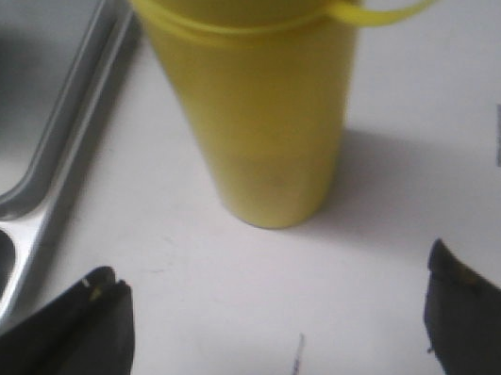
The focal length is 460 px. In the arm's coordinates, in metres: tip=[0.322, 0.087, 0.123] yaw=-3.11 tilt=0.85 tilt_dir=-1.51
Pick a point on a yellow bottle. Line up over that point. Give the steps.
Yellow bottle: pixel (259, 95)
Going straight down, the gripper lands at: (287, 350)
Error right in the picture ≈ -0.002 m
Error up in the picture ≈ 0.046 m
Picture right, in the arm's axes = (cos(yaw), sin(yaw)) = (cos(-3.11), sin(-3.11)) = (-1.000, -0.032)
Picture up, in the arm's axes = (-sin(yaw), cos(yaw)) = (0.032, -1.000)
Move = error right × picture right + error up × picture up = -0.002 × (-1.000, -0.032) + 0.046 × (0.032, -1.000) = (0.003, -0.046) m
Goal = tip + move = (0.322, 0.087) + (0.003, -0.046) = (0.325, 0.041) m
Length of the move = √(0.003² + (-0.046)²) = 0.046 m
Lined up to begin with (within 0.02 m)? 0.046 ≥ 0.02, so no
